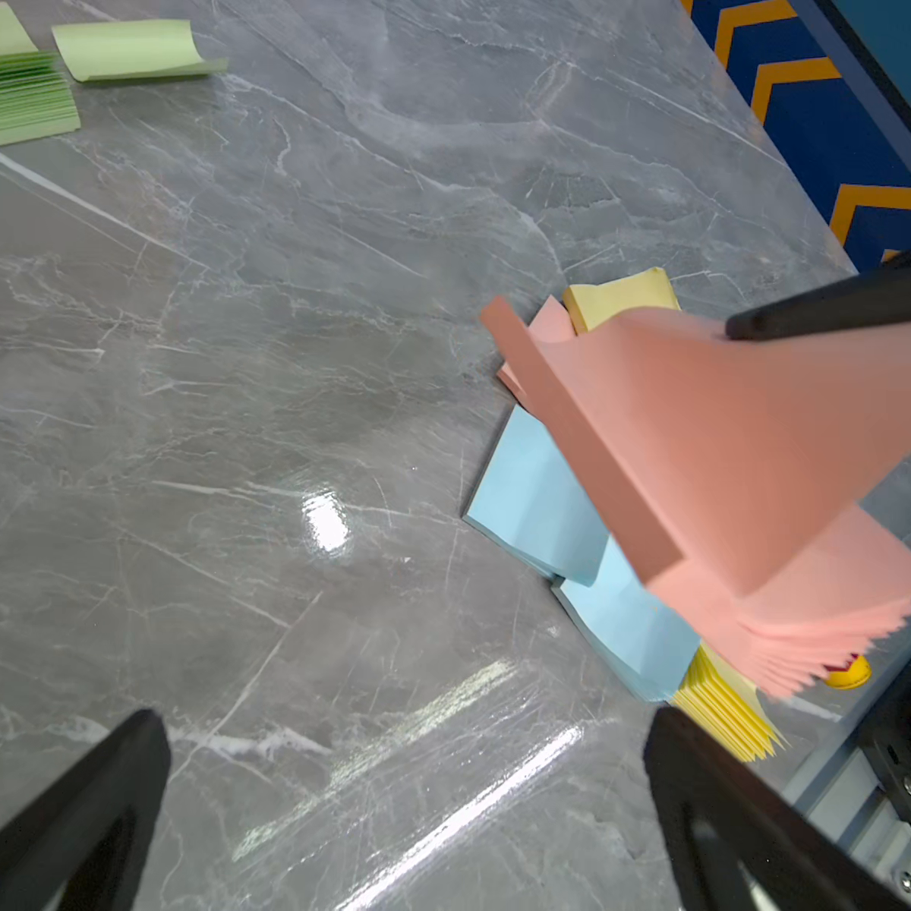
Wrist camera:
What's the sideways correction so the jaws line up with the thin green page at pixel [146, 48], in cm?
Should be 15.3 cm to the left.
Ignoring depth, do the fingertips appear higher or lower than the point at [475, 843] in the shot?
In the shot, the fingertips appear higher than the point at [475, 843].
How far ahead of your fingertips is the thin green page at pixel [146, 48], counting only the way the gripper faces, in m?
Roughly 0.301 m.
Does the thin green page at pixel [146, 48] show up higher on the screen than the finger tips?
Yes.
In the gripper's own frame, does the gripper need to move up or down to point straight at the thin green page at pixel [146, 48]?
The gripper should go up.
